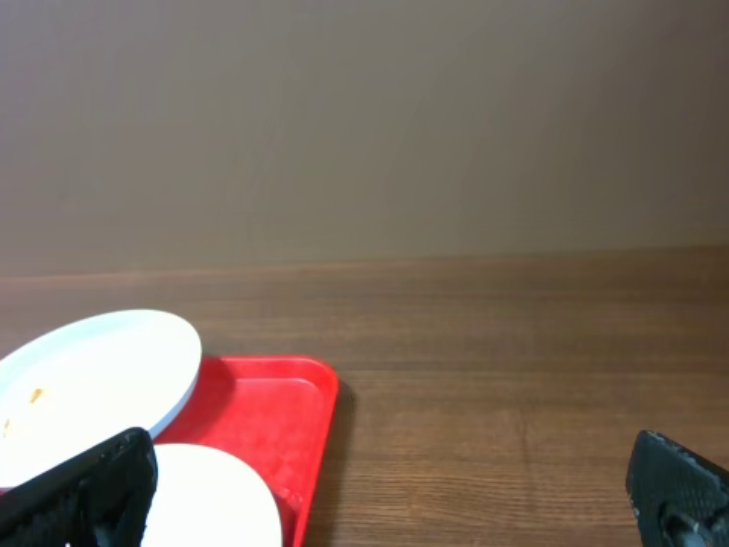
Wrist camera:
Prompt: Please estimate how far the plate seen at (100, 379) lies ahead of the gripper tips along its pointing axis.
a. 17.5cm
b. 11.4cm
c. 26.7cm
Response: c

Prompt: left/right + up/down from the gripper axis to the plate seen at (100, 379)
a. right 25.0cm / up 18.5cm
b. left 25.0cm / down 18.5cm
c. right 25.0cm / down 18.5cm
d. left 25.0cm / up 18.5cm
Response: b

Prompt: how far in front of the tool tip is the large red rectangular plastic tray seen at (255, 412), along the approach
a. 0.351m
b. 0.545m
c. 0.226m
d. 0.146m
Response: c

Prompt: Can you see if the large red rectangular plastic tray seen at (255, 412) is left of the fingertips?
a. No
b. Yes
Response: b

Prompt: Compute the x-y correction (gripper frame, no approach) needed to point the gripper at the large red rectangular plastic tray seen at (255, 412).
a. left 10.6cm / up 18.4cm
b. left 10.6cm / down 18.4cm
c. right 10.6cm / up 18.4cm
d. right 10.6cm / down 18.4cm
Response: b

